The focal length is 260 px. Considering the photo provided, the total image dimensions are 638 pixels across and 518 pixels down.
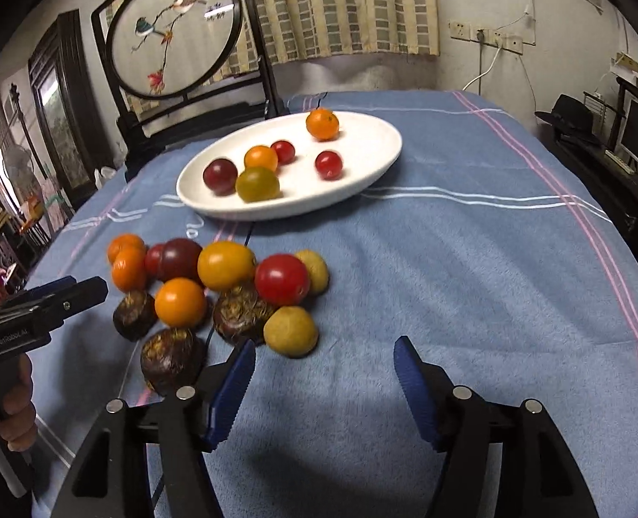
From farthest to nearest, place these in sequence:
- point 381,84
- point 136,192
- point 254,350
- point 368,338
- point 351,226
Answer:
point 381,84
point 136,192
point 351,226
point 368,338
point 254,350

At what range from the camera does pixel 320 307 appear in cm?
16.1

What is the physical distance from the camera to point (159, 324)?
6.74 inches

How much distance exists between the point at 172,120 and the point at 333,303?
1448 millimetres

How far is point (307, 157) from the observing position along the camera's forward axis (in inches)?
12.01

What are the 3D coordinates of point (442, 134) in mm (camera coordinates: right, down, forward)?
(178, -185, 325)

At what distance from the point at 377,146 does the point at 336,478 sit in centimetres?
30.8

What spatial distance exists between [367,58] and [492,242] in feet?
3.41

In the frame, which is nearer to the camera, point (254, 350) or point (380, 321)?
point (254, 350)

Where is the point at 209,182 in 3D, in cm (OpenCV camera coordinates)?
(-11.6, -8.2, 25.3)

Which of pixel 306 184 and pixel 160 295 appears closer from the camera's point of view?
pixel 160 295

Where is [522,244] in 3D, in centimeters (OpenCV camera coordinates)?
(16.2, -1.4, 16.4)

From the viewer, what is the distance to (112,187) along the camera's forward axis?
445mm

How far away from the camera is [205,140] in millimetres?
470

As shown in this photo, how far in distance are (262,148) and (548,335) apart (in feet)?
0.99

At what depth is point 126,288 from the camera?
18.2cm

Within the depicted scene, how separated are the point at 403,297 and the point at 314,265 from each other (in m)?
0.06

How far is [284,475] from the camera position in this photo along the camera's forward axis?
0.09 m

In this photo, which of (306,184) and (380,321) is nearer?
(380,321)

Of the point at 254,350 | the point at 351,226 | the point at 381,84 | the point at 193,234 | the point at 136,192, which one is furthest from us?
the point at 381,84

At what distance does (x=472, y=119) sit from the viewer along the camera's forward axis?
0.36 m

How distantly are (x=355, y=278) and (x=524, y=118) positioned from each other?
50.69 inches

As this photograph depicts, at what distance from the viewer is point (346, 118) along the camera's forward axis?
0.34 m
